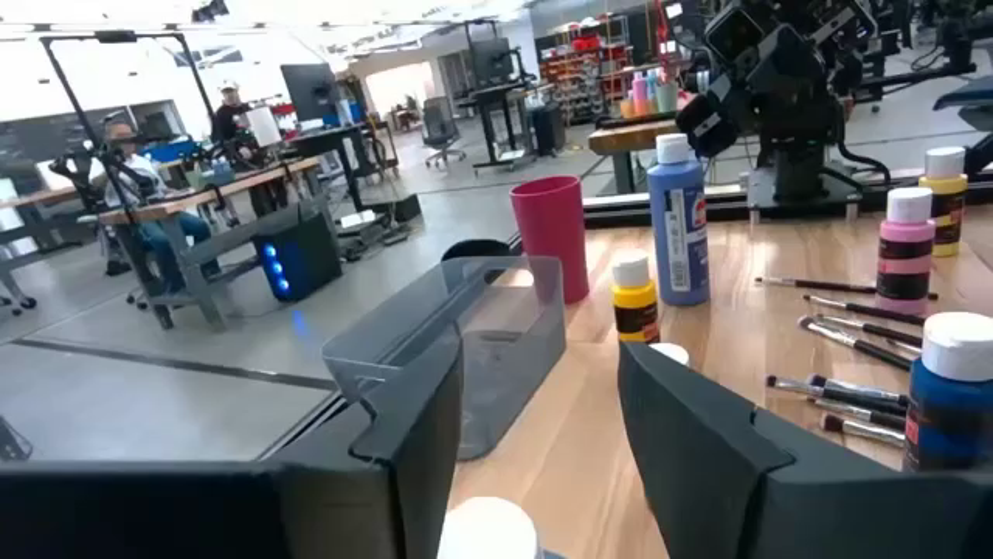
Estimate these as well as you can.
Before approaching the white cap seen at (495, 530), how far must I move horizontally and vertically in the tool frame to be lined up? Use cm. Move 1.1 centimeters to the left and 6.3 centimeters down.
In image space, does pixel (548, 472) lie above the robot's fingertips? No.
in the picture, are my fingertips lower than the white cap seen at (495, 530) No.
